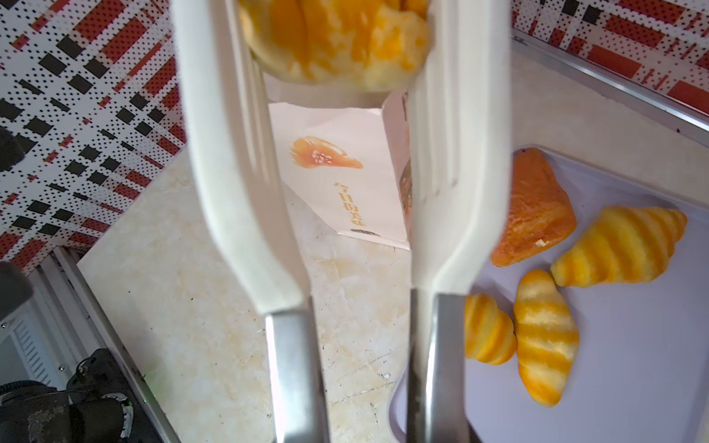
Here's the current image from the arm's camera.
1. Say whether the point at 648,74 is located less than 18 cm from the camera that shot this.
no
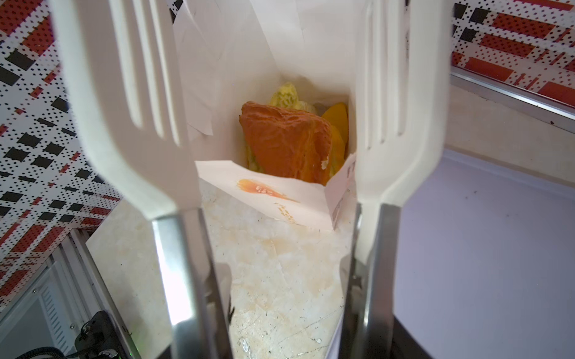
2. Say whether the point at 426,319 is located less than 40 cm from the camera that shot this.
yes
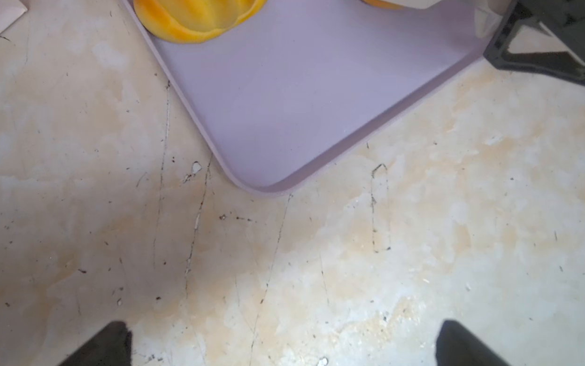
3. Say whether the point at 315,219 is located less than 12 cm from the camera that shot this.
no
